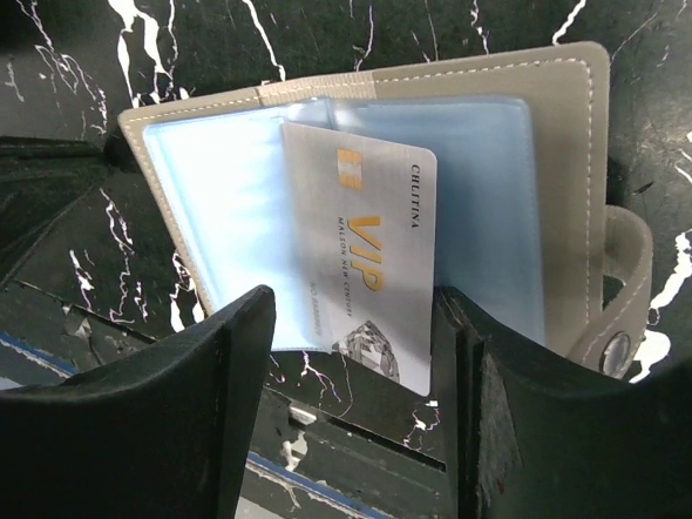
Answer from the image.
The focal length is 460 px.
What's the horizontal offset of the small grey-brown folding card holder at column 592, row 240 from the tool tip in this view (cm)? right: 6.7cm
